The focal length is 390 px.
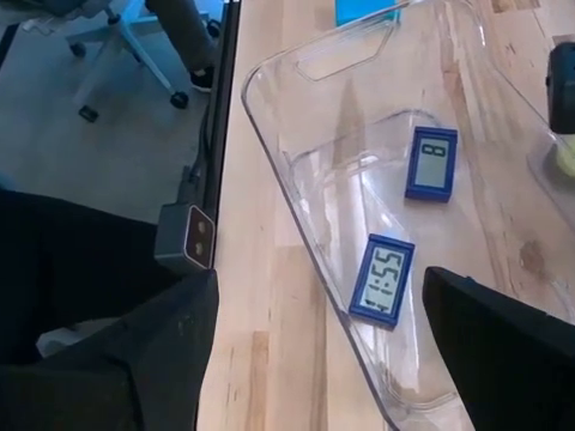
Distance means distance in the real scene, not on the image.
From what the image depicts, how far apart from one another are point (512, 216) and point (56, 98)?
75.68 inches

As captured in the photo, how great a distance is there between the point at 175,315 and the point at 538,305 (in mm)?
284

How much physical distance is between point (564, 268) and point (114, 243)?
476mm

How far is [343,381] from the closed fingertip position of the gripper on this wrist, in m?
0.195

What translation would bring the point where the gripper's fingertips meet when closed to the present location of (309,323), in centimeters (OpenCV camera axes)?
(0.5, 6.4, 18.6)

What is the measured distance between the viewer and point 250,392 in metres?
0.282

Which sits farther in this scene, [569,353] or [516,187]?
[516,187]

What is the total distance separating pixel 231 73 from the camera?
0.422 meters

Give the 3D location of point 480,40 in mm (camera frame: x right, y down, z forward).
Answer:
(192, -174, 380)

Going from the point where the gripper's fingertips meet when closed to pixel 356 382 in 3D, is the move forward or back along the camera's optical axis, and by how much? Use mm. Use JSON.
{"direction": "forward", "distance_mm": 164}

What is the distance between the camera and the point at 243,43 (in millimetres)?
436

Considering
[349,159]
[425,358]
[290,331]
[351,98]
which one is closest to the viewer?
[425,358]

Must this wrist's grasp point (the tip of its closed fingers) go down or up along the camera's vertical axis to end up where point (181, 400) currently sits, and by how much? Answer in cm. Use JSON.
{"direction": "down", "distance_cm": 1.9}

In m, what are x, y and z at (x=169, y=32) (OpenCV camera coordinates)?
(-0.409, -0.634, 1.345)

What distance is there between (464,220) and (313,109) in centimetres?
17.4

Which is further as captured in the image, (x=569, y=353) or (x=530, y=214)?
(x=530, y=214)

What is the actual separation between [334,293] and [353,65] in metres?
0.179

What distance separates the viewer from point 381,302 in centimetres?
27.6

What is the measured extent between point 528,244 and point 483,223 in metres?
0.035

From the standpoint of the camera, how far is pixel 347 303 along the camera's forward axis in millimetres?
296

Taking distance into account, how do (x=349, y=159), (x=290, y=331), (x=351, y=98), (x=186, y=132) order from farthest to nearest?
(x=186, y=132), (x=351, y=98), (x=349, y=159), (x=290, y=331)

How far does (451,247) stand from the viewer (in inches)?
11.83

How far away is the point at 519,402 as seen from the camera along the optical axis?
0.069 metres

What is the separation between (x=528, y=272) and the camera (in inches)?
11.14

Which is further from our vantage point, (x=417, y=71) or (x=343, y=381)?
(x=417, y=71)

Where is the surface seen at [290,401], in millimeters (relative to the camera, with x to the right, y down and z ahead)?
(2, 133, 275)

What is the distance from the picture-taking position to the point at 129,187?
4.713 feet
